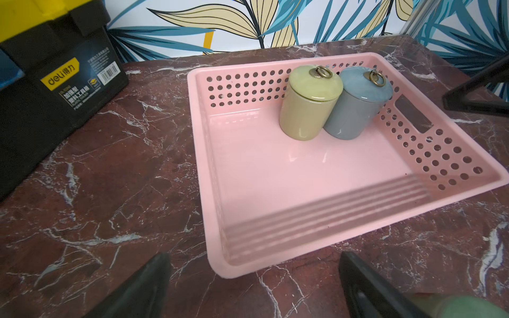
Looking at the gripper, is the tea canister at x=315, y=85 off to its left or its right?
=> right
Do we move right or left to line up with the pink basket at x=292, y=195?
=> right
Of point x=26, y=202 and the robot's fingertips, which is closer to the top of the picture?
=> point x=26, y=202
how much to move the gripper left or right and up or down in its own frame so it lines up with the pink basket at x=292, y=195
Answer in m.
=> 0.056 meters to the right, 0.074 meters down
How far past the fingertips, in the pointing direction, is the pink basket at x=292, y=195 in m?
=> about 0.145 meters
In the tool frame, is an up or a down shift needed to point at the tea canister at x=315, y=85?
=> up
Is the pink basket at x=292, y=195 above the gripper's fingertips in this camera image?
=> yes
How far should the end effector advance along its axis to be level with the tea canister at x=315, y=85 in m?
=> about 0.198 meters
